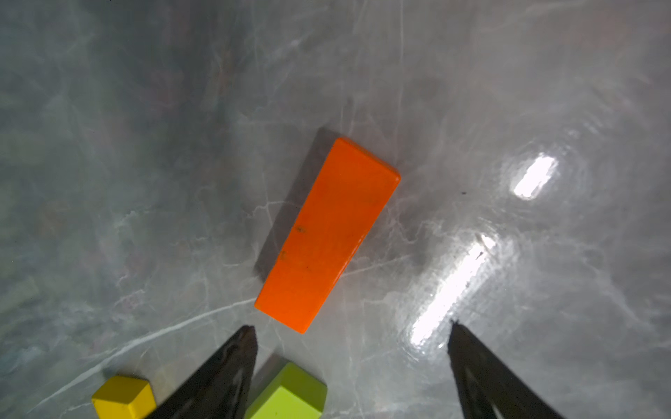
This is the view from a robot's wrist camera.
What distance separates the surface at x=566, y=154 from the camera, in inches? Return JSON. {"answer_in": 3.8}
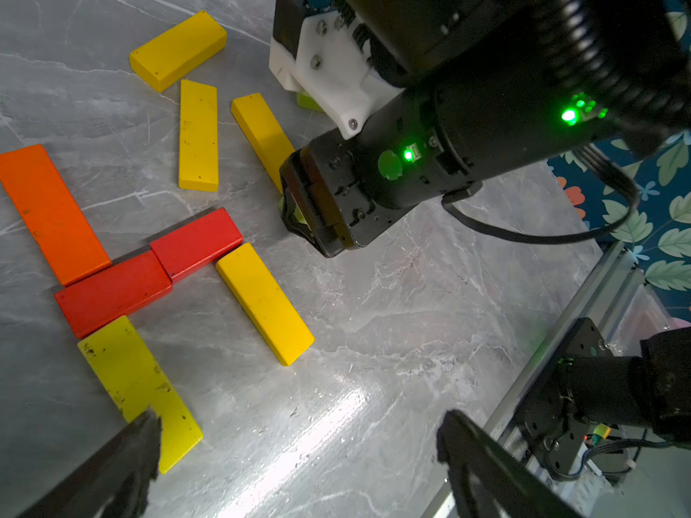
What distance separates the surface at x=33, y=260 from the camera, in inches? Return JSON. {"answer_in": 6.3}
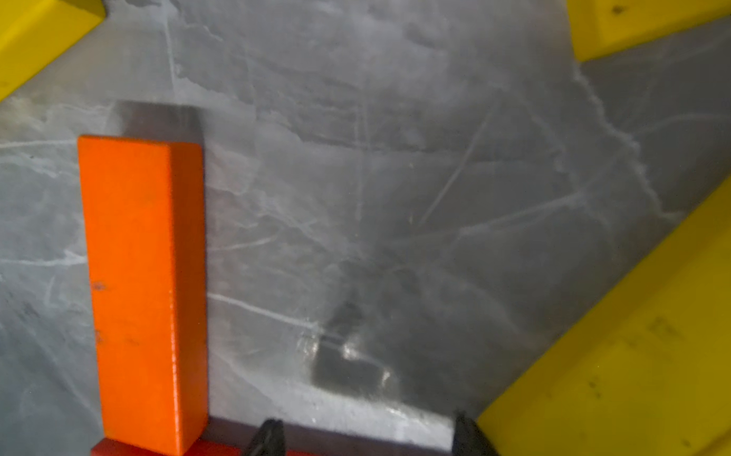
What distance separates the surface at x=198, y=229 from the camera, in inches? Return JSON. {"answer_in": 4.0}
